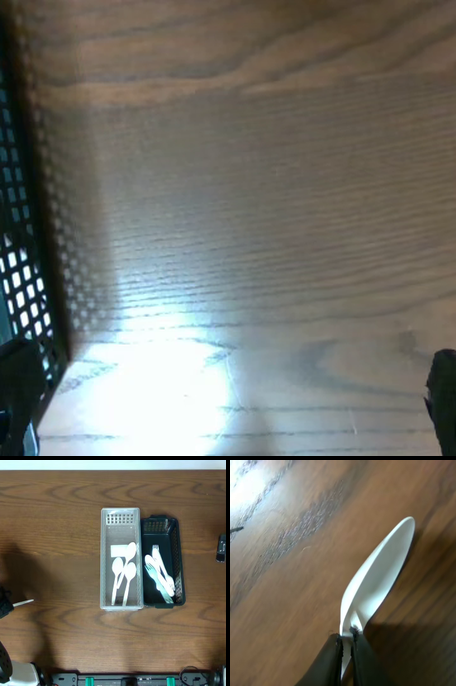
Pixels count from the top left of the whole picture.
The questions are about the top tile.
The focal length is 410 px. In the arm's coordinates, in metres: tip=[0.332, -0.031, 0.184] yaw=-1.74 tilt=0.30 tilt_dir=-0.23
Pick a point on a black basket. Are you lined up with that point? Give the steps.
Black basket: pixel (20, 190)
Going straight down, the gripper lands at: (228, 240)
Gap right in the picture ≈ -0.130 m
Gap up in the picture ≈ 0.037 m
Picture right, in the arm's axes = (cos(yaw), sin(yaw)) = (cos(-1.74), sin(-1.74)) = (-0.168, -0.986)
Picture up, in the arm's axes = (-sin(yaw), cos(yaw)) = (0.986, -0.168)
Move = gap right × picture right + gap up × picture up = -0.130 × (-0.168, -0.986) + 0.037 × (0.986, -0.168) = (0.058, 0.122) m
Target = tip + move = (0.332, -0.031) + (0.058, 0.122) = (0.390, 0.091) m
Length of the move = √(0.058² + 0.122²) = 0.135 m
Lined up (within 0.02 m)? 0.135 ≥ 0.02, so no
